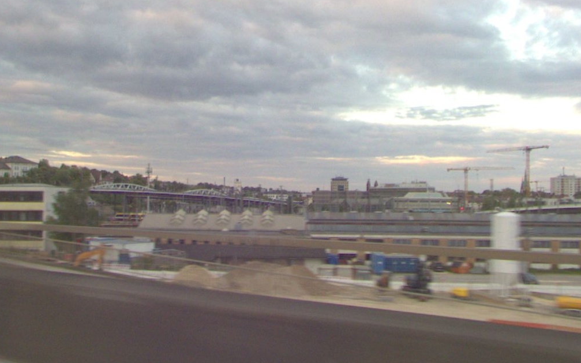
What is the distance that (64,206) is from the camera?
76.2m

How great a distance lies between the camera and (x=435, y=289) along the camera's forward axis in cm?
7383

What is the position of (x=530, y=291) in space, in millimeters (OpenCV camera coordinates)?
(29355, 13070, 73694)

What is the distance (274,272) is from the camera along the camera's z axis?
63306 mm

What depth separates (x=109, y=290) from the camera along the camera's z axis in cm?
1965

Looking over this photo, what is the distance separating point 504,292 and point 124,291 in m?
55.4

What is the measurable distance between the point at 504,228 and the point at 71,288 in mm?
52206

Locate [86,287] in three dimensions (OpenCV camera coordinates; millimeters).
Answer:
(-7476, 3734, 20083)

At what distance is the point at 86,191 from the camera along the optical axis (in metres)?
77.4

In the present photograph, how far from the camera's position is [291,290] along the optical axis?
61.6m

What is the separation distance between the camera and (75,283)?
2034cm

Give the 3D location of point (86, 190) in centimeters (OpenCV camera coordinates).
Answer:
(-2887, 114, 7738)

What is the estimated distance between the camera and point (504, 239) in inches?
2461

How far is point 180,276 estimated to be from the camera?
72.1ft
